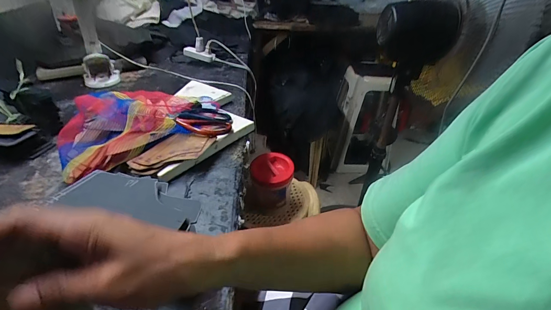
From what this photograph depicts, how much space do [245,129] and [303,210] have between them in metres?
0.39

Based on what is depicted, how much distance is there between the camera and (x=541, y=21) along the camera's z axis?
559 millimetres

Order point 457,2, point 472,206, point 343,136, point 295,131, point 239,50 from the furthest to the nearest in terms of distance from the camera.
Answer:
point 343,136, point 295,131, point 239,50, point 457,2, point 472,206

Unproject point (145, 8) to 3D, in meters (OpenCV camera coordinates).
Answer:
(-0.537, -0.606, 1.202)

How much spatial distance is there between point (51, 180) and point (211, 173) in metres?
0.25

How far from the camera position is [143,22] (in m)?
1.12

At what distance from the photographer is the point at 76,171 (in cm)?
45.4

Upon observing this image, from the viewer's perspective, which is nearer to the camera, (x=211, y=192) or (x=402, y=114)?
(x=211, y=192)

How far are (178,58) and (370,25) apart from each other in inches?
43.79

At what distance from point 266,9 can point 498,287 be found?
4.587ft

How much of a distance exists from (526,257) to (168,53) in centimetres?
101.7

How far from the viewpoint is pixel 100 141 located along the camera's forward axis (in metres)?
0.49

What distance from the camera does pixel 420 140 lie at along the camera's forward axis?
2118mm

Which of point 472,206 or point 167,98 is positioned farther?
point 167,98

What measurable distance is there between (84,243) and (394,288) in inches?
7.49

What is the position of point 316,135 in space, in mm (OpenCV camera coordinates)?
(207, -98, 1488)

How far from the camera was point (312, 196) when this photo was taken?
0.90 meters

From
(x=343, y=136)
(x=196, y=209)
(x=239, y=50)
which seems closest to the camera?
(x=196, y=209)

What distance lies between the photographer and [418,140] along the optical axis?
2.12 metres

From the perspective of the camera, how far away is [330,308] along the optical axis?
344mm

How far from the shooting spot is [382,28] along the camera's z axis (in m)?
0.74

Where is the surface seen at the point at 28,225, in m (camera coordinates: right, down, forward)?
(-0.143, 0.041, 0.169)
